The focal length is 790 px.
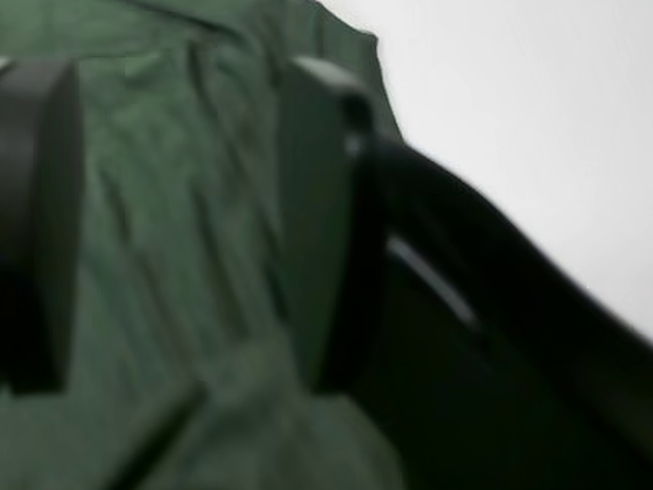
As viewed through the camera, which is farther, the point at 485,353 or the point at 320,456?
the point at 320,456

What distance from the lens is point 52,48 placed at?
0.331m

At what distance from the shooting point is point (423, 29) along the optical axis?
25.8cm

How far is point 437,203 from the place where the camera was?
0.086 m

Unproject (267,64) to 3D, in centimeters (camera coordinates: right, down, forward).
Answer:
(-2.2, -6.5, 27.9)

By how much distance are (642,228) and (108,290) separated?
17.3cm

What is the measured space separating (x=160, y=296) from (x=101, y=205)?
49 millimetres

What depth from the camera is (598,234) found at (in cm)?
21.9

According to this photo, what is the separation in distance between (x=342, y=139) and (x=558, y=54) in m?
0.166

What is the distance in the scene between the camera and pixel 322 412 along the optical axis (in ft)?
0.777

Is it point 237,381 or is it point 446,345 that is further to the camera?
point 237,381

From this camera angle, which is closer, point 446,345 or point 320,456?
point 446,345

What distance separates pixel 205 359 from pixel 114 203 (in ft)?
0.242

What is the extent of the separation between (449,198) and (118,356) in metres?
0.208

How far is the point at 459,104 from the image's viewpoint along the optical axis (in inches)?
9.67

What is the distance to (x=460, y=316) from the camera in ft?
0.252

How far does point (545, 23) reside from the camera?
9.50 inches

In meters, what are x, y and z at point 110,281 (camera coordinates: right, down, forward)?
(-0.079, 0.013, 0.281)

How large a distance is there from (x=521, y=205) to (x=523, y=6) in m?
0.064

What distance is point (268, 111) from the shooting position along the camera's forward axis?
27.4 cm

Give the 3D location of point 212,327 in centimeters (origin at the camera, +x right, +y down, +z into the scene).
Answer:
(-3.8, 2.7, 25.9)
